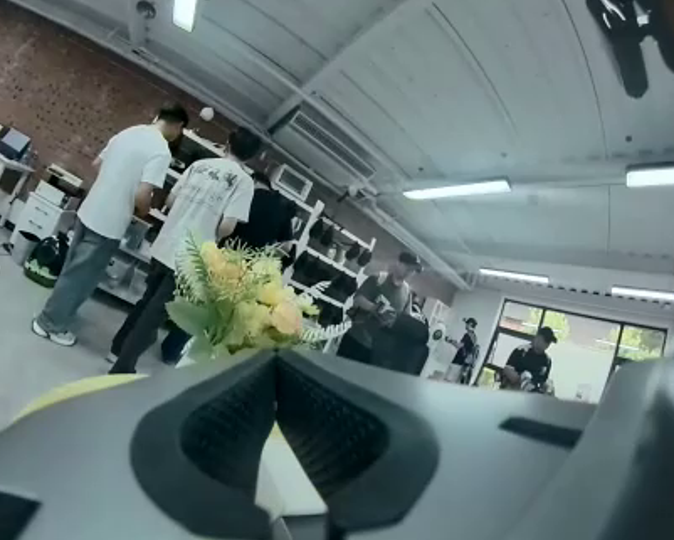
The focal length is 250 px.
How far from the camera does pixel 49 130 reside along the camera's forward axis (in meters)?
1.38

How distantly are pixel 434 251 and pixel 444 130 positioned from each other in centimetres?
280.4

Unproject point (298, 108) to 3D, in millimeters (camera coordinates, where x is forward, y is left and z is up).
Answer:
(2372, 349, 1735)

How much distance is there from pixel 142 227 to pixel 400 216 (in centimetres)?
394.9

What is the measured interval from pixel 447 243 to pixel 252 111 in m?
3.96

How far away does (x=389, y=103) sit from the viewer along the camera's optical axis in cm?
213.6

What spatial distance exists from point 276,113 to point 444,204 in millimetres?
2598

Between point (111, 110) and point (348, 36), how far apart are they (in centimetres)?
271.8

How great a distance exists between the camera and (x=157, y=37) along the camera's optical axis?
5.559 ft

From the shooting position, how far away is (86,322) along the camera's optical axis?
1.33m

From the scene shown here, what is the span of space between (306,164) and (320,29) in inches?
75.13

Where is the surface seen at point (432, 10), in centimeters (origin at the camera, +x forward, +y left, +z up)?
(114.1, -74.1, 158.4)

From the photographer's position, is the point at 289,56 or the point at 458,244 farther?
the point at 458,244

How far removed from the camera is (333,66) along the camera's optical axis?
1676 mm

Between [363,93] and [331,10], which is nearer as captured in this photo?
[331,10]

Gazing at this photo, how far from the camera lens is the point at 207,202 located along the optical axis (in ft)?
3.80

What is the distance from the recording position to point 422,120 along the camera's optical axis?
220.8 centimetres

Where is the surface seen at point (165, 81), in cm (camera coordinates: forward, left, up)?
(204.6, 197.4, 226.4)

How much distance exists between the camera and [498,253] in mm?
4166

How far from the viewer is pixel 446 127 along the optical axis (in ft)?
7.19
